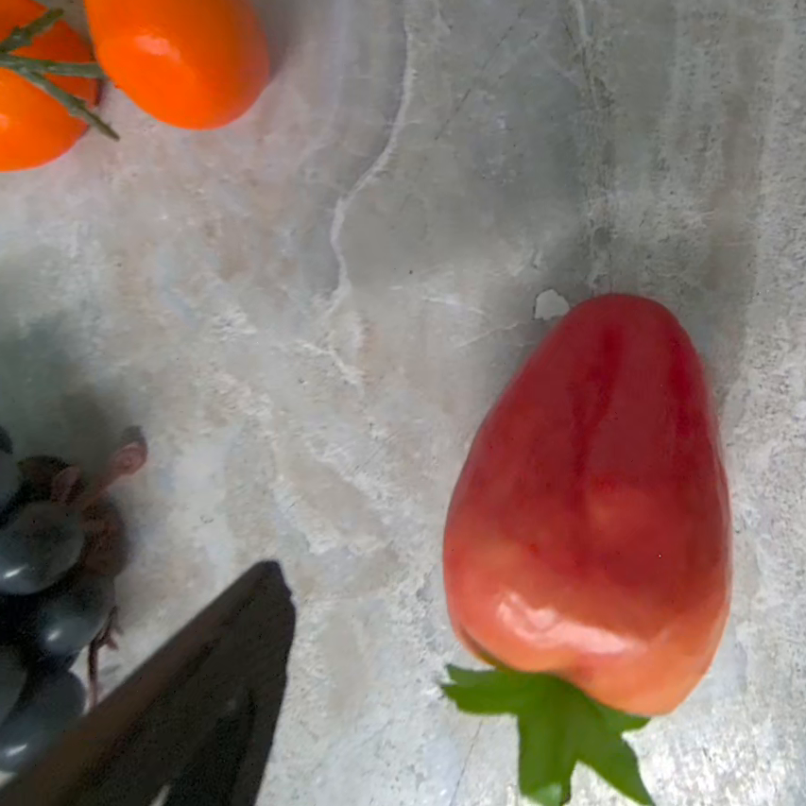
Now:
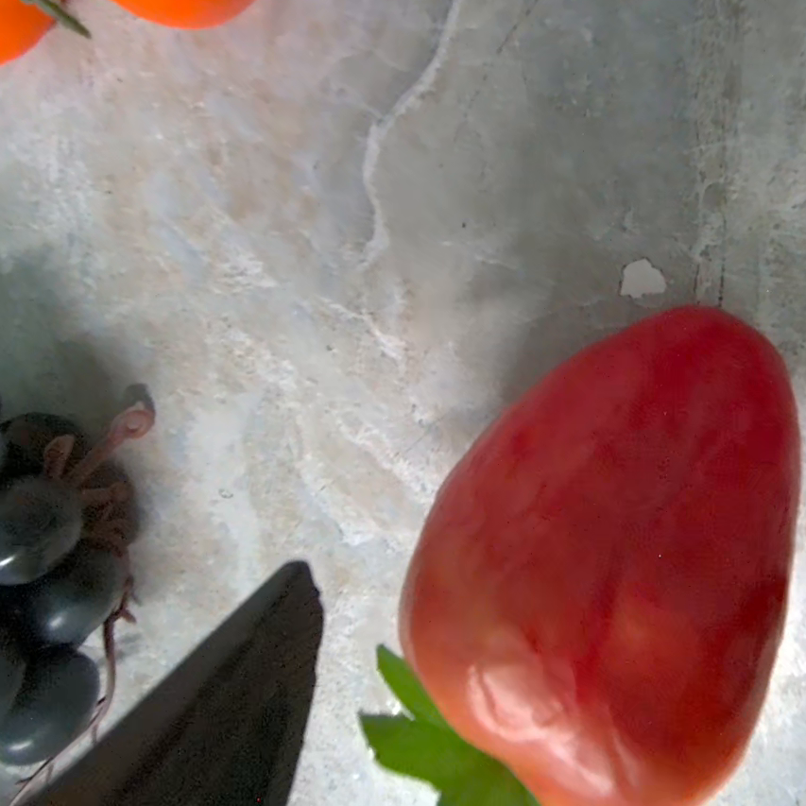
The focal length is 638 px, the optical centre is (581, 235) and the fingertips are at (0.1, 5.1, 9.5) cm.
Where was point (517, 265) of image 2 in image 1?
[454, 301]
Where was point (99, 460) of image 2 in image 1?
[95, 496]
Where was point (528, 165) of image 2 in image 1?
[460, 223]
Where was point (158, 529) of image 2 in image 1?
[143, 559]
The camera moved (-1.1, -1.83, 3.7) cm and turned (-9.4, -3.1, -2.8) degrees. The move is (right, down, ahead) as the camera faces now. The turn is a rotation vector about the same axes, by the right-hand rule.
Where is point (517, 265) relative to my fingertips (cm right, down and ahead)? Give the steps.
Match in image 1: (454, 301)
Lens distortion: small
Without the rotation = (454, 301) rotated by (9.4, 3.1, 2.8) degrees = (489, 191)
Shift in y = 191 - 265 = -74 px
Pixels from centre = 191 - 235 = -44 px
Depth = (focal length · move down - pixels from centre · move ahead) / shift = (638 · (-1.83) - (-44) · 3.7) / (-74) = (-1167.54 - (-162.8)) / (-74) = -1004.74 / (-74) = 13.6 cm
Right of the camera = (x - centre x) · depth / focal length = (517 - 581) · 13.6 / 638 = -1.4 cm
Down from the camera = (y - centre y) · depth / focal length = (265 - 235) · 13.6 / 638 = 0.6 cm
From the fingertips = (right, down, depth) - fingertips = (-1.4, 0.6, 13.6) - (0.1, 5.1, 9.5) = (-1.5, -4.5, 4.1) cm
Would closing now pinch that exact spot? no
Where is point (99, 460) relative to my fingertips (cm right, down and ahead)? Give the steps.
Match in image 1: (95, 496)
Lens distortion: small
Without the rotation = (95, 496) rotated by (9.4, 3.1, 2.8) degrees = (160, 353)
Shift in y = 353 - 460 = -107 px
Pixels from centre = 353 - 235 = 118 px
Depth = (focal length · move down - pixels from centre · move ahead) / shift = (638 · (-1.83) - 118 · 3.7) / (-107) = (-1167.54 - 436.6) / (-107) = -1604.14 / (-107) = 15.0 cm
Right of the camera ≈ -11.4 cm
Down from the camera ≈ 5.0 cm
From the fingertips = (right, down, depth) - fingertips = (-11.4, 5.0, 15.0) - (0.1, 5.1, 9.5) = (-11.5, -0.1, 5.5) cm
Would closing now pinch that exact spot? no
